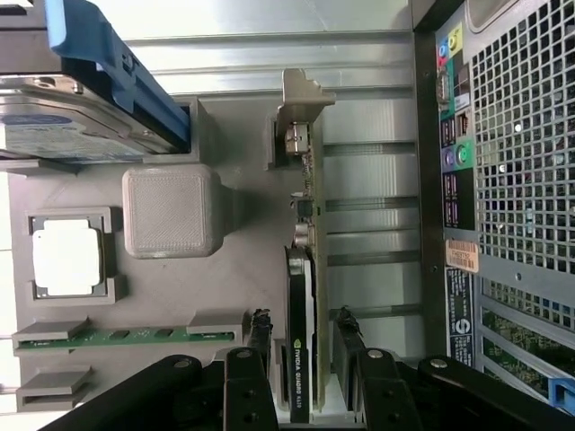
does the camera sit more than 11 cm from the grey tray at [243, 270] yep
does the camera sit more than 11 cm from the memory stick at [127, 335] yep
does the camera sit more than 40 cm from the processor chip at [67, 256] nope
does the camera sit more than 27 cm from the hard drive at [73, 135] nope
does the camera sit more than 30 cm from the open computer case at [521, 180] nope
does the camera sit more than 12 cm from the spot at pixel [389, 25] yep
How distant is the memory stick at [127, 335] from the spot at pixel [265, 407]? 18.7 cm
